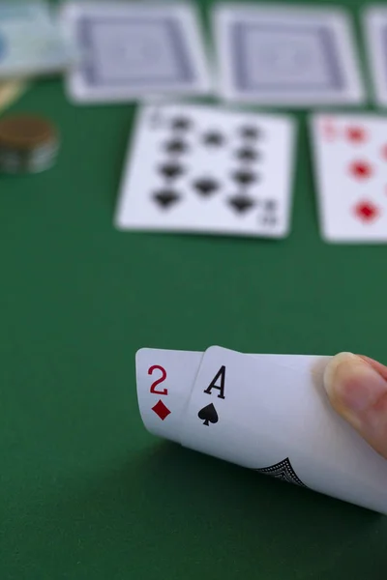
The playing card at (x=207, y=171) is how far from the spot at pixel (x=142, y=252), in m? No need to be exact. about 0.05 meters
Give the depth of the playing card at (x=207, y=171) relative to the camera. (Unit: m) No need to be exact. about 0.56 meters
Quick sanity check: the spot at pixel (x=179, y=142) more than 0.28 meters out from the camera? yep
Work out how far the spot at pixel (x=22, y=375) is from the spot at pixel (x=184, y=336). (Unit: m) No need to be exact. about 0.06 meters
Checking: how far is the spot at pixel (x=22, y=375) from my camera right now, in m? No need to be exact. about 0.48 meters
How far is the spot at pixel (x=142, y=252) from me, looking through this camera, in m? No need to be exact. about 0.52 meters
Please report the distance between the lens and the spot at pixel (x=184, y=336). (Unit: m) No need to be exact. about 0.49 meters
